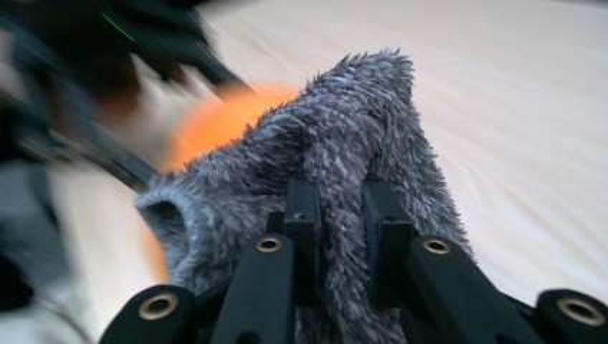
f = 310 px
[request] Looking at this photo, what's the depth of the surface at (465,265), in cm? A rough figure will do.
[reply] 6 cm.
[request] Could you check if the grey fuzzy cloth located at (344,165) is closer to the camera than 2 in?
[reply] No.
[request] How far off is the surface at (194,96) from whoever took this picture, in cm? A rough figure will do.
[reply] 34 cm.
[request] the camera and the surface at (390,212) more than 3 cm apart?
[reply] Yes.
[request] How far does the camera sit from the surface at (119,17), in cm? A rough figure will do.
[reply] 19 cm.
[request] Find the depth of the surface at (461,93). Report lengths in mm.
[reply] 287 mm.
